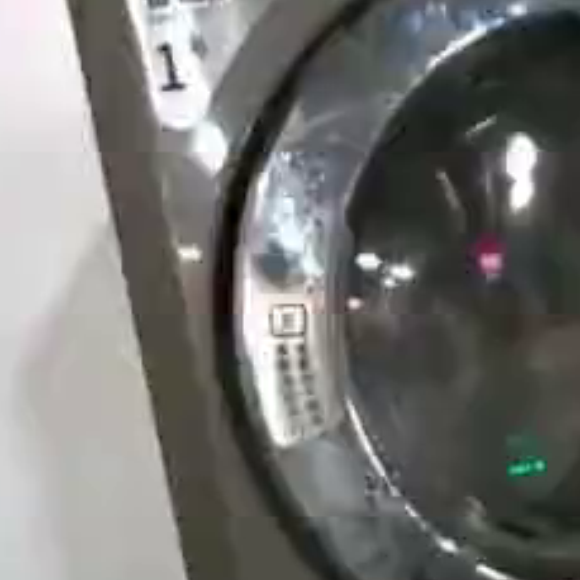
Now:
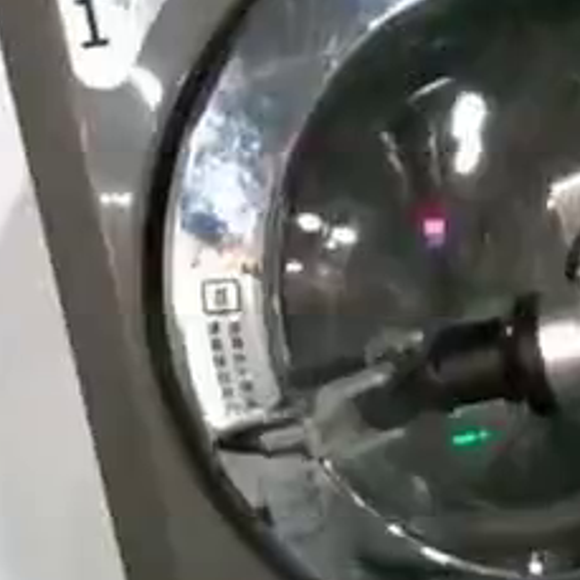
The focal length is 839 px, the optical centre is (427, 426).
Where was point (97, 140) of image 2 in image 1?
[174, 177]
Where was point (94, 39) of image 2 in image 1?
[173, 83]
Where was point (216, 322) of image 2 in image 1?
[283, 344]
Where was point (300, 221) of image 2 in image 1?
[360, 260]
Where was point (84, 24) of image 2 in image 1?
[164, 68]
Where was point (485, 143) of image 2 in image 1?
[539, 180]
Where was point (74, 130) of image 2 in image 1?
[152, 168]
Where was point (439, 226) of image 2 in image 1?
[496, 261]
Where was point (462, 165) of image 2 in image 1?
[517, 202]
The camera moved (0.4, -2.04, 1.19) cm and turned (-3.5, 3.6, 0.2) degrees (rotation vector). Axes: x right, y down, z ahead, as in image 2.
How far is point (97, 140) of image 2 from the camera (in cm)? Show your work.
Match in image 1: (174, 177)
Lens distortion: small
Corrected for the turn = (174, 177) rotated by (3.5, -3.6, -0.2) degrees = (108, 115)
Parallax in y = 115 - 140 = -25 px
Pixels from centre = 115 - 426 = -311 px
Depth = (focal length * move down - pixels from centre * move ahead) / parallax = (839 * (-2.04) - (-311) * 1.19) / (-25) = (-1711.56 - (-370.09)) / (-25) = -1341.47 / (-25) = 53.7 cm
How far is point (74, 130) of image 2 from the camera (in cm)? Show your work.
Match in image 1: (152, 168)
Lens distortion: small
Corrected for the turn = (152, 168) rotated by (3.5, -3.6, -0.2) degrees = (85, 105)
Parallax in y = 105 - 130 = -25 px
Pixels from centre = 105 - 426 = -321 px
Depth = (focal length * move down - pixels from centre * move ahead) / parallax = (839 * (-2.04) - (-321) * 1.19) / (-25) = (-1711.56 - (-381.99)) / (-25) = -1329.57 / (-25) = 53.2 cm
